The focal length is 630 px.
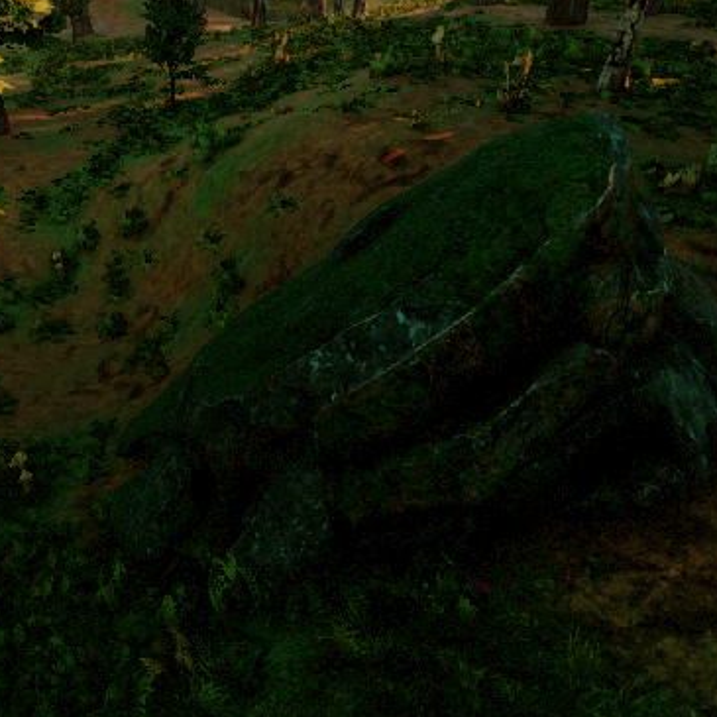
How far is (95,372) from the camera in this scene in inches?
403

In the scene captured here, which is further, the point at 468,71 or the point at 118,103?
the point at 118,103

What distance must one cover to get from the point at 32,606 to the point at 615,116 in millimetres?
9765

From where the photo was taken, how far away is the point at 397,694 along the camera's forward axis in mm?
3478

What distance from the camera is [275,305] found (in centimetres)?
537

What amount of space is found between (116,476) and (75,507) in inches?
23.8

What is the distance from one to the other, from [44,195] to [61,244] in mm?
1977

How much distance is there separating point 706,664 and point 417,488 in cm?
167

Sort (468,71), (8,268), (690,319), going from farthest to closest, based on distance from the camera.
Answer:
(8,268) > (468,71) > (690,319)

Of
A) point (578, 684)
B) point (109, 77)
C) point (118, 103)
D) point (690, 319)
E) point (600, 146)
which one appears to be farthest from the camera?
point (109, 77)

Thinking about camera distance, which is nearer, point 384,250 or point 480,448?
point 480,448

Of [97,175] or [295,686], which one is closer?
[295,686]

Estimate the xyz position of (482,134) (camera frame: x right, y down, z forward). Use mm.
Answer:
(1694, -3163, 9278)

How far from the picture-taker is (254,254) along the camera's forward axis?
9.69 m

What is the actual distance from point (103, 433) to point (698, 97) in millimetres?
10742

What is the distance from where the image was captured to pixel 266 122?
1209 cm

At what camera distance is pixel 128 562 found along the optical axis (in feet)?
17.7

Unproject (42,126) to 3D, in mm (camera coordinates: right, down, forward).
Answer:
(-9480, -6908, 17969)

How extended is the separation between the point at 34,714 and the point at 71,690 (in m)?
0.28

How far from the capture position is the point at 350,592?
412 cm

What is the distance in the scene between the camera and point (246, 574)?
415 cm

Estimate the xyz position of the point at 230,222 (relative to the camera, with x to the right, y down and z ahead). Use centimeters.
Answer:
(-219, -226, 1044)

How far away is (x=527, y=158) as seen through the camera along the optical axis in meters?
4.08
